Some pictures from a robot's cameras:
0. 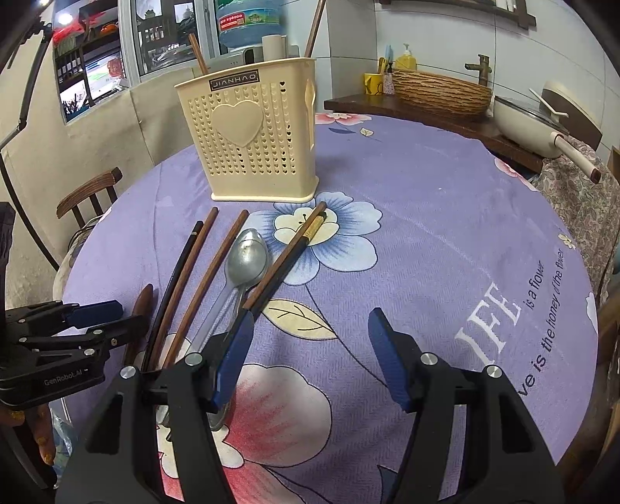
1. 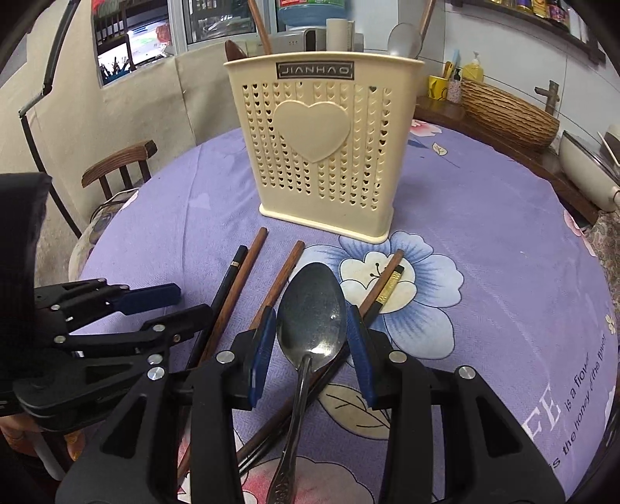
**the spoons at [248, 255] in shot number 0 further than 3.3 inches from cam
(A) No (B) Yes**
(B)

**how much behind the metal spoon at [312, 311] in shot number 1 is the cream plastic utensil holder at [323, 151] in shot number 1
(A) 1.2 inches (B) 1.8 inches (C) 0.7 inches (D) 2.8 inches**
(B)

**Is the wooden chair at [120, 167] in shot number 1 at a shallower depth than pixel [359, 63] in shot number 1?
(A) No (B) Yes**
(A)

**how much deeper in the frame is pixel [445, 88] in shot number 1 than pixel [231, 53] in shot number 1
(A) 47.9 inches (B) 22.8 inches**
(B)

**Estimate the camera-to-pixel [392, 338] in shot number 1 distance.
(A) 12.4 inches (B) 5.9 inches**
(B)

